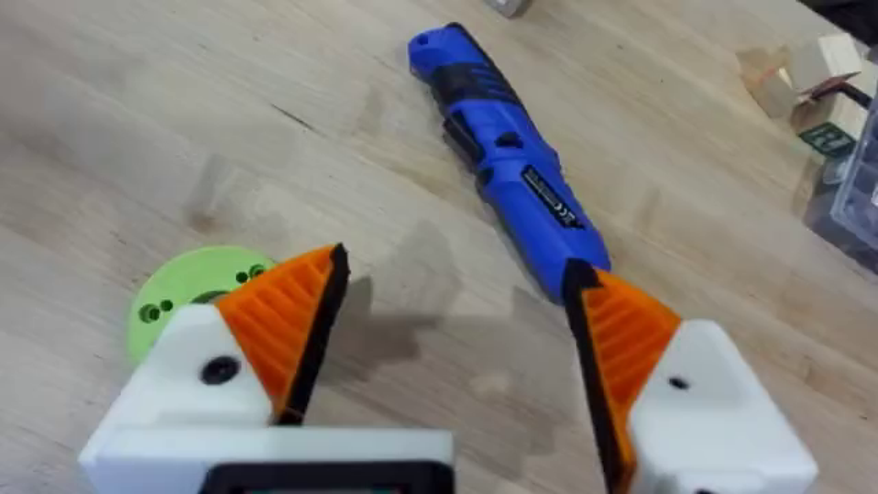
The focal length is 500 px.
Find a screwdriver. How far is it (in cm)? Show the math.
Location: (508, 157)
Edges: (476, 177), (540, 135)
Size in pixels = √((540 − 476)² + (177 − 135)²) = 77 px
Physical size ≈ 4.7 cm
Depth = focal length × physical size ÷ size in pixels = 500 × 4.7 ÷ 77 = 30.5 cm
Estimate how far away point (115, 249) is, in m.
0.28
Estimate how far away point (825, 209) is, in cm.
36.8
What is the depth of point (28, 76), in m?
0.29
